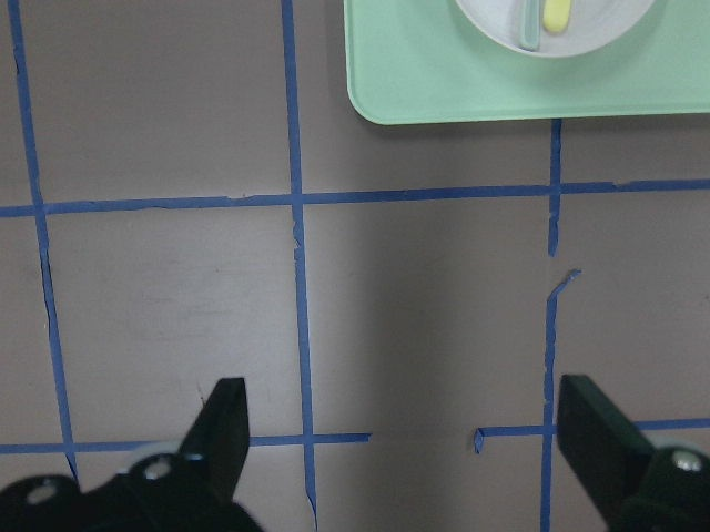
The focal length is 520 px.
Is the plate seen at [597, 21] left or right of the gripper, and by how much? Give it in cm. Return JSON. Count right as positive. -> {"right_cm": 18.9}
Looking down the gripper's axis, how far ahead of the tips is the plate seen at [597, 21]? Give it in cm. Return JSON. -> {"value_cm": 35.3}
